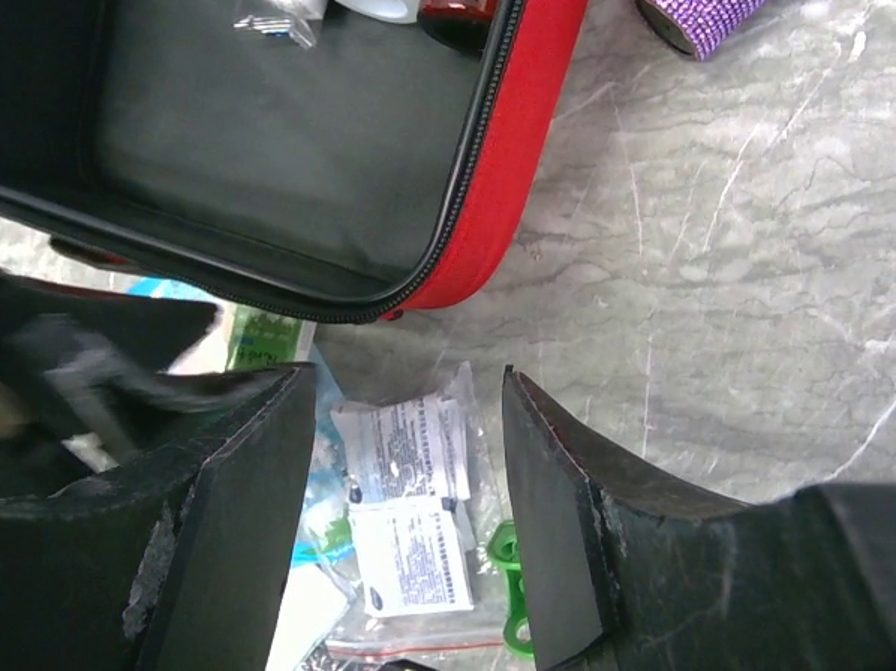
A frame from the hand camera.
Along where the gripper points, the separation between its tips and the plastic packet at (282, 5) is 17.5 centimetres.
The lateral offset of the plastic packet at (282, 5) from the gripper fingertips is 5.8 centimetres to the left.
